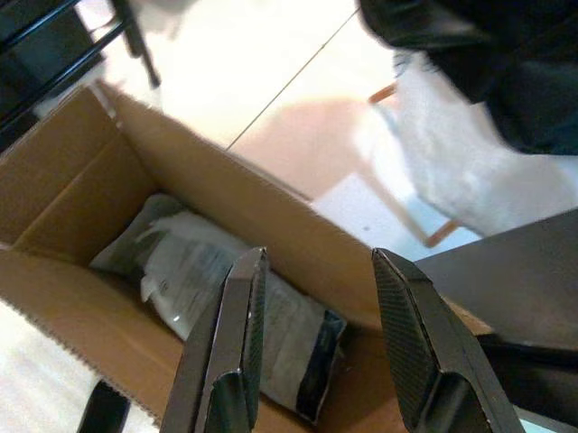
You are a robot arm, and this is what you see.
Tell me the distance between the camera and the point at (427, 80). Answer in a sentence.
Seen from the camera, the point at (427, 80) lies at a depth of 49.1 cm.
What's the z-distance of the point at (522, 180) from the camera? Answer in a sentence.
From the lens, the point at (522, 180) is about 43.8 cm away.
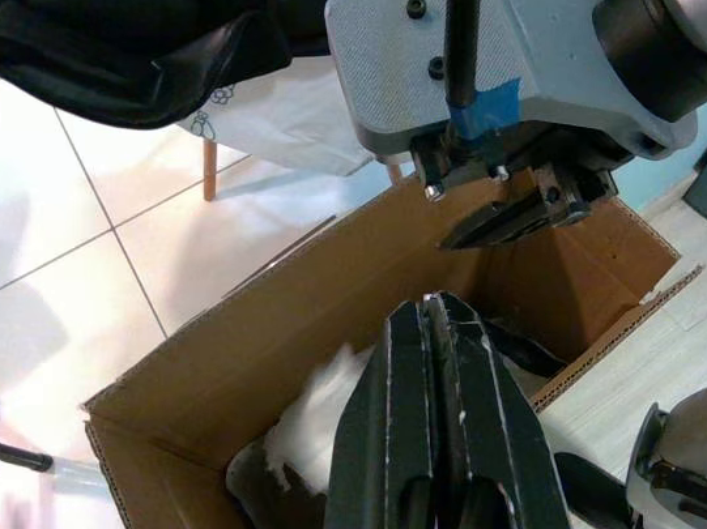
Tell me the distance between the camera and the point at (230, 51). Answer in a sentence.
Seen from the camera, the point at (230, 51) lies at a depth of 50.5 cm.
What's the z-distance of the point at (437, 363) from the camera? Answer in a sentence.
From the lens, the point at (437, 363) is about 8.2 cm away.
